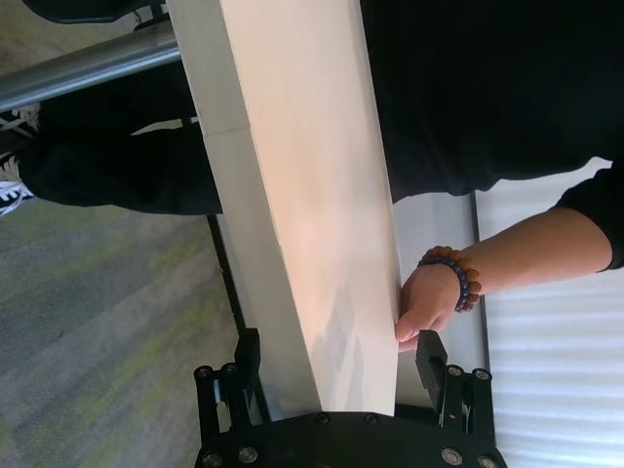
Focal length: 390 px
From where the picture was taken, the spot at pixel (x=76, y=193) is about 2.5 feet away.
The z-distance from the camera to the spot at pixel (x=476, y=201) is 4.2 feet.
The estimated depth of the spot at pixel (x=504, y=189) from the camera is 4.1 feet.
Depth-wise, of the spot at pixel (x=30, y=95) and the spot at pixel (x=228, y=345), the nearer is the spot at pixel (x=30, y=95).
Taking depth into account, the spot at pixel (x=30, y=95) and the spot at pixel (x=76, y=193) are 1.6 feet apart.
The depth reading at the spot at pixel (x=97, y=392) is 3.1 feet.
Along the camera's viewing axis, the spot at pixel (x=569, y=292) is 4.2 feet out.
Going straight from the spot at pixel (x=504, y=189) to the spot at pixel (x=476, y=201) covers 0.3 feet.
